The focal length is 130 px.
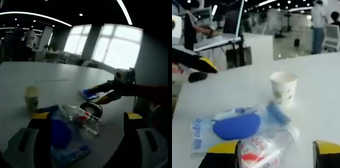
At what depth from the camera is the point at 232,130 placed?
268mm

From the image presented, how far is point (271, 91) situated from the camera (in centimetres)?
42.8

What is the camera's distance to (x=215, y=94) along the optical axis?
0.443 meters

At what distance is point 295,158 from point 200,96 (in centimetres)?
36.3

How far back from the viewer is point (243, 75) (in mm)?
580

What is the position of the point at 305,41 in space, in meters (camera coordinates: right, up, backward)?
(1.800, 1.583, -4.450)

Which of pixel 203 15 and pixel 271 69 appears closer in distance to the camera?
pixel 271 69

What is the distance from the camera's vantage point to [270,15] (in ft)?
15.756

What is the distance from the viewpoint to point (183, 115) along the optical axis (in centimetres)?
34.3

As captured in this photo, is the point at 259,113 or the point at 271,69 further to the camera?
the point at 271,69

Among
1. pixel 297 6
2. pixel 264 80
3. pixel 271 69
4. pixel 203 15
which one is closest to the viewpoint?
pixel 264 80

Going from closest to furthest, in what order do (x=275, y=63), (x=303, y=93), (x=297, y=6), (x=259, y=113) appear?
(x=259, y=113) → (x=303, y=93) → (x=275, y=63) → (x=297, y=6)

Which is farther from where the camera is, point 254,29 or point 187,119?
point 254,29

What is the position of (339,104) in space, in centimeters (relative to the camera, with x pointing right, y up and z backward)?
(23.4, -5.9, -31.7)

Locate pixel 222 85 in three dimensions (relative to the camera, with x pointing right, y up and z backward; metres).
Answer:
(-0.135, -0.005, -0.507)

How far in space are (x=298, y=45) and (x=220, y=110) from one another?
4871 millimetres

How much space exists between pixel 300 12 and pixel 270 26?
1.366 meters

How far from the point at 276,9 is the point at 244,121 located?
5468mm

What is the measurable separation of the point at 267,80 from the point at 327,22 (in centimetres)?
326.6

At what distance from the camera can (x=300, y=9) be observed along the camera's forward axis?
4.605 metres

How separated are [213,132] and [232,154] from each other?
204 mm

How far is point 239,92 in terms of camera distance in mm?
443

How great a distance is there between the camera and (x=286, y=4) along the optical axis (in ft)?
15.101
